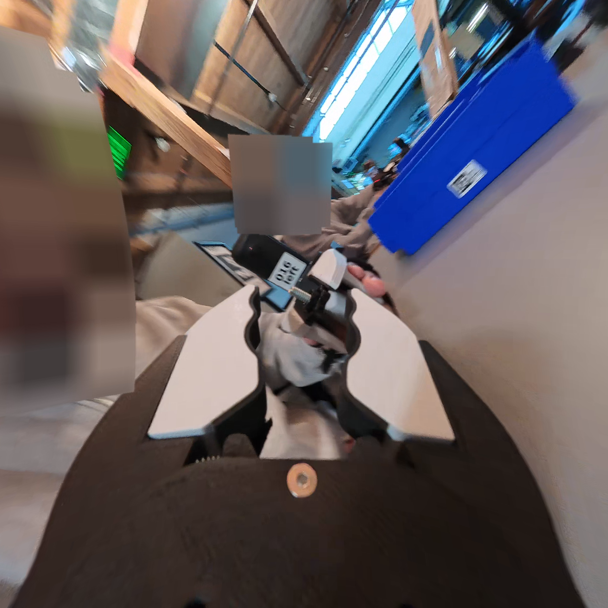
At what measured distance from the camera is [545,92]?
31.8cm

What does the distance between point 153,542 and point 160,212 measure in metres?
4.932

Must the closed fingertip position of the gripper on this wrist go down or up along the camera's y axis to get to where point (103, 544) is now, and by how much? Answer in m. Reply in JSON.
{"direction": "down", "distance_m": 0.046}

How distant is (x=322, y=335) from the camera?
7.35 inches

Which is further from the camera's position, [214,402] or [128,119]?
[128,119]

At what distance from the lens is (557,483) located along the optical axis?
105mm

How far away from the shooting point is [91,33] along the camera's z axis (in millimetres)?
1488

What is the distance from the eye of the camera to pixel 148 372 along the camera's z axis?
0.078 m

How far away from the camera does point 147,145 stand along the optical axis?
335.6 cm

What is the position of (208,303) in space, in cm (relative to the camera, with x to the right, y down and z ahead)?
(-167.7, -1.4, 446.6)

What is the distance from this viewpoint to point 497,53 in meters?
2.922

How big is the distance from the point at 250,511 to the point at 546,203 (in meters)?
0.332

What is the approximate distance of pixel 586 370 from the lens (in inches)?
4.83

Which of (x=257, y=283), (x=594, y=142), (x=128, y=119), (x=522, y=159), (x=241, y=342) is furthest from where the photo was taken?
(x=128, y=119)

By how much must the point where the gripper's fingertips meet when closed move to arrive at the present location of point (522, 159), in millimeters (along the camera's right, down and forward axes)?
(296, -188, 199)

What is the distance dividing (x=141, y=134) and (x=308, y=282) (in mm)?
4105

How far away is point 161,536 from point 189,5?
9.270 feet

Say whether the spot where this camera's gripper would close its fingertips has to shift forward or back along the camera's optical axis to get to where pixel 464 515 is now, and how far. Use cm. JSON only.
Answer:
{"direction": "back", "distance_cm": 9.9}

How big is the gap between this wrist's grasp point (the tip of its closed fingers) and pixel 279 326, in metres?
0.311

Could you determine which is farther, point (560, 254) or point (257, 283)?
point (257, 283)

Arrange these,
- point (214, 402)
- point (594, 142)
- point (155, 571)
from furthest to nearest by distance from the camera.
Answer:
point (594, 142) > point (214, 402) > point (155, 571)

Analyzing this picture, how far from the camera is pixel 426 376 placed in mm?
79

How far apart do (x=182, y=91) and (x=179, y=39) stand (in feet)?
0.984

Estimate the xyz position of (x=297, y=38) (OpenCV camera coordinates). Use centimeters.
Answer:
(-11.3, -441.1, 424.3)

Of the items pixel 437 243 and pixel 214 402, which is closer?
pixel 214 402

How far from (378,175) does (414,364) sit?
1.225 meters

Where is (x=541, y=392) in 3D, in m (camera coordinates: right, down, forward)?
(0.123, 0.046, 0.132)
